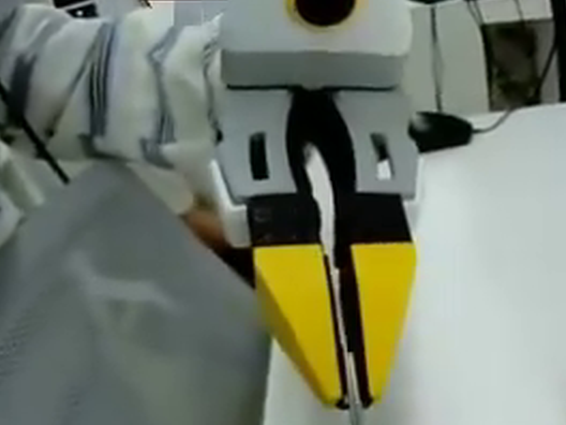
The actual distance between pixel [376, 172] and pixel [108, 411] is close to 18.1 cm.
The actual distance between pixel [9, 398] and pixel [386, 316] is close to 18.3 cm.
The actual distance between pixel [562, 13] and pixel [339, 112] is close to 78.5 cm.
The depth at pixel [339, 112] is 17.7 cm.
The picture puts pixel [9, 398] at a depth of 17.8 cm.
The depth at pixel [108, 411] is 21.3 cm.
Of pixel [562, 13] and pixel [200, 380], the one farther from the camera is pixel [562, 13].
